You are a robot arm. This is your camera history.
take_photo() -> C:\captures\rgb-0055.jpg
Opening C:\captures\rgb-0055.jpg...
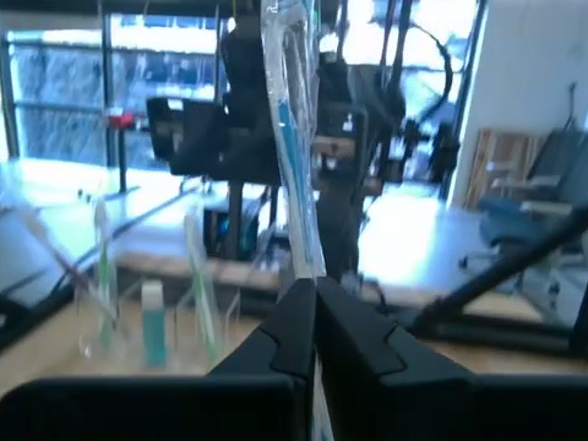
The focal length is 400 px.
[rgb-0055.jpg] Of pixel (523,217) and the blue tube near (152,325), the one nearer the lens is the blue tube near (152,325).
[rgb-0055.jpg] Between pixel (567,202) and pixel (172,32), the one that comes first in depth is pixel (567,202).
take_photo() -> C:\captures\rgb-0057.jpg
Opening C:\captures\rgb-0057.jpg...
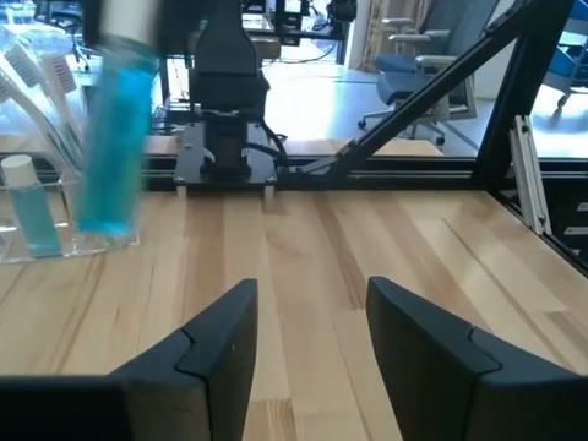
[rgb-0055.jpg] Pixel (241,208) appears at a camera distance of one hundred ninety-seven centimetres.
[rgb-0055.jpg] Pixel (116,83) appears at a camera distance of four hundred forty-one centimetres.
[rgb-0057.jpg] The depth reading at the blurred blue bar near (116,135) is fourteen centimetres.
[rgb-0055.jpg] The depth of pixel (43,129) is four hundred fifty-eight centimetres.
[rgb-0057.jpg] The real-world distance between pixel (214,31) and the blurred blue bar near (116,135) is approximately thirty-two centimetres.
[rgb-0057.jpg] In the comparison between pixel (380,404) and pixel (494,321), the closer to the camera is pixel (380,404).
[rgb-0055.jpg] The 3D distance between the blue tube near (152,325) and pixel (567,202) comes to two hundred thirty-nine centimetres.
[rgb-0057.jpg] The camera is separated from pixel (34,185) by thirty-three centimetres.
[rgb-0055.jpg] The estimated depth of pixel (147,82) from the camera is four hundred thirty-eight centimetres.
